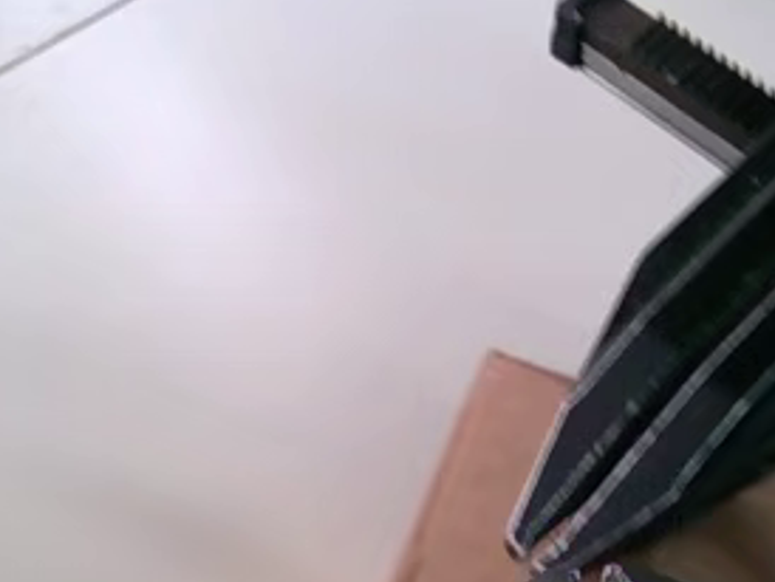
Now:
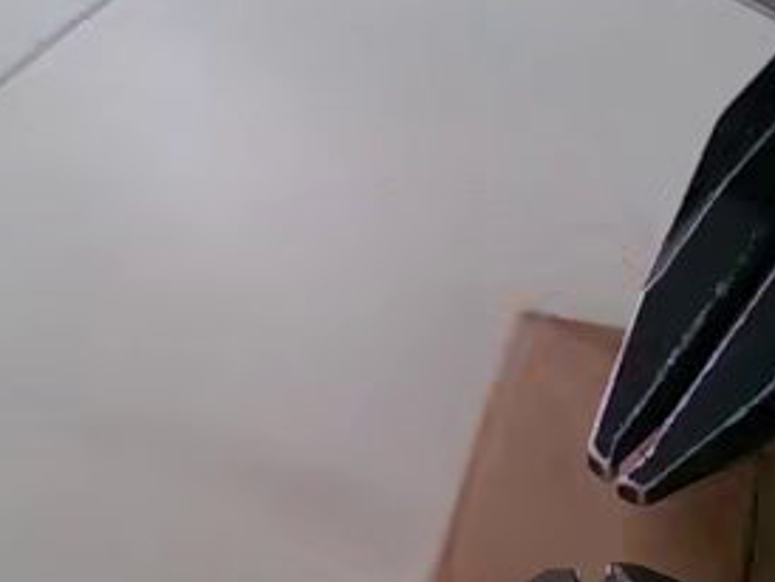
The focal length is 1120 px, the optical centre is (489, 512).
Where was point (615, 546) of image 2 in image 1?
out of view
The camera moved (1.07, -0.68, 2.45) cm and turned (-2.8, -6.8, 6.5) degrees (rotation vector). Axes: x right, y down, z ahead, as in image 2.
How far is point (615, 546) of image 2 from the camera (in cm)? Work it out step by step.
Same point in image 1: out of view, so can't triangulate
Depth by eye ~ 12.0 cm
